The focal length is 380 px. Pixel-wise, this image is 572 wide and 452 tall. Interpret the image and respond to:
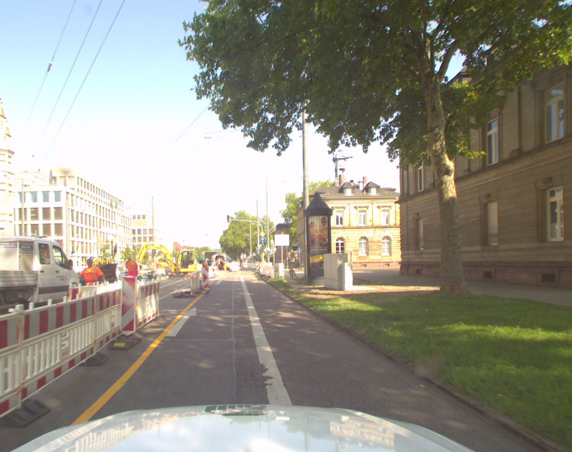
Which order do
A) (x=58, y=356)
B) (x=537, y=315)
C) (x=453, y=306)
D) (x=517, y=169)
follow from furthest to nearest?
(x=517, y=169) → (x=453, y=306) → (x=537, y=315) → (x=58, y=356)

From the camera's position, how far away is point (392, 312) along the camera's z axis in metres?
10.1

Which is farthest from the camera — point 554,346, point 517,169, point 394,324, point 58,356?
point 517,169

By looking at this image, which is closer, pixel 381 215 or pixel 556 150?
pixel 556 150

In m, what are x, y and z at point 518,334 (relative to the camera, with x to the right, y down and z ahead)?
(3.85, 1.84, 6.91)

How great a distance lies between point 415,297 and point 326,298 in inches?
124

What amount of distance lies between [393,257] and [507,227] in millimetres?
39362

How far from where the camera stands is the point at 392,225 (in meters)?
57.8

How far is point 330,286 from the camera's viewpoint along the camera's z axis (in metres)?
18.6

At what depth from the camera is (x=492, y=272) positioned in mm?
19814

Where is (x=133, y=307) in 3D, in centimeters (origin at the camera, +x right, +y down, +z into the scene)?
(-291, 152, 669)

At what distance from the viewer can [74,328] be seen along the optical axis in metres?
4.54

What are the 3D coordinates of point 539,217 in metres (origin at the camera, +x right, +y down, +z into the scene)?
(10.00, -0.21, 17.07)

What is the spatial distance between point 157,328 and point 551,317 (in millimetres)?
8367

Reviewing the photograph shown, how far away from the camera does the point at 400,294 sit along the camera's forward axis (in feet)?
45.5

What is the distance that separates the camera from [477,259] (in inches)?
817

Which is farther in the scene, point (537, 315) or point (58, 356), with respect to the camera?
point (537, 315)

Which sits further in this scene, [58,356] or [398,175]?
[398,175]

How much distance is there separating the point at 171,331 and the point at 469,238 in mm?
18074

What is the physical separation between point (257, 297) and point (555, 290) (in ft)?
35.3

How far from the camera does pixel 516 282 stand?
17921 mm

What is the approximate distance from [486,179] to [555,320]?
44.0ft

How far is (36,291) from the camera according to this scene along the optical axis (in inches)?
400
